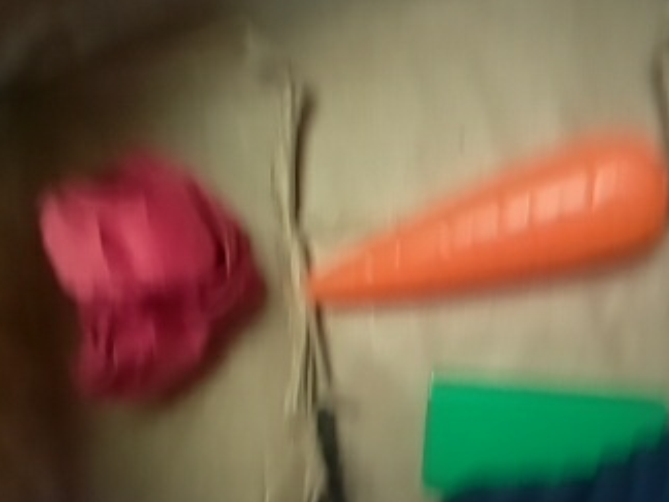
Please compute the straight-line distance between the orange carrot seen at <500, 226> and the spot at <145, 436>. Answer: Measured in 3D, the distance from the orange carrot seen at <500, 226> to the spot at <145, 436> is 11.6 centimetres.
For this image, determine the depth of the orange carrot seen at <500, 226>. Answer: The camera sees the orange carrot seen at <500, 226> at a depth of 17.0 centimetres.
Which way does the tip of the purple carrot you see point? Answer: The carrot is orange, not purple, and its tip points to the left.
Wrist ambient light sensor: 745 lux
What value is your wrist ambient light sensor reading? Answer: 745 lux
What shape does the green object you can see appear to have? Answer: The visible part of it looks roughly rectangular, with straight edges.
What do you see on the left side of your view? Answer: A crumpled pinkish-red cloth-like bundle
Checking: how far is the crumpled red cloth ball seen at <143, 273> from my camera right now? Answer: Relative to the camera, the crumpled red cloth ball seen at <143, 273> sits at a depth of 15.5 centimetres.
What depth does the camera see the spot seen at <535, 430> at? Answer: Measured from the camera, the spot seen at <535, 430> is 16.6 centimetres away.
